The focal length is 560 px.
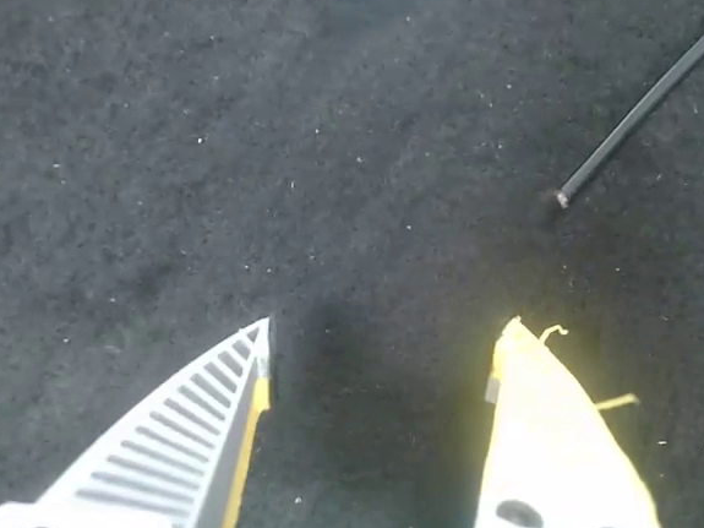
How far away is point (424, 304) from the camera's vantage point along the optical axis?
151 mm

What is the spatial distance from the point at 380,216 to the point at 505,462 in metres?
0.080

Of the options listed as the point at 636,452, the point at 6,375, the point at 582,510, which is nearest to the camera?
the point at 582,510

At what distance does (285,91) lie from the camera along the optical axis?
0.148 metres

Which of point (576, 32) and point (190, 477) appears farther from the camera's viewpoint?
point (576, 32)

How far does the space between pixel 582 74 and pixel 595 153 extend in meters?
0.023

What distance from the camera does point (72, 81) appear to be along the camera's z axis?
0.142 meters

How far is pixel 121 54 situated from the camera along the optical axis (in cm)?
14.3

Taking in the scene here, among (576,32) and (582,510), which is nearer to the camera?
(582,510)

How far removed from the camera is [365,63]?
151 mm

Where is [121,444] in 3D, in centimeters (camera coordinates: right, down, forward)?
(-3.6, 2.8, 8.7)

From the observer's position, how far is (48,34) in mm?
141

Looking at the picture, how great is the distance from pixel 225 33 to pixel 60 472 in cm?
12.0

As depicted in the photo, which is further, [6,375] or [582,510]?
[6,375]

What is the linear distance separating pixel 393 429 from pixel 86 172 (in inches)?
4.13

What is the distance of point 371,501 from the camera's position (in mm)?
149

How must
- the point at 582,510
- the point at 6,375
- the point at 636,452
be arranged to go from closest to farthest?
the point at 582,510, the point at 6,375, the point at 636,452

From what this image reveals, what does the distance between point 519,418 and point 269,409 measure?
7.2cm

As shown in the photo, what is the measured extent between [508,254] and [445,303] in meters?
0.022

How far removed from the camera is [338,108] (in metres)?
0.150

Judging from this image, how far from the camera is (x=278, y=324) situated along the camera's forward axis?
14.6 cm

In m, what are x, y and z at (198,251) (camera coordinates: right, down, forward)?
(-0.040, -0.003, 0.144)

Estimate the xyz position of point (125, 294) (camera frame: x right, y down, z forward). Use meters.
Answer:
(-0.058, 0.008, 0.142)
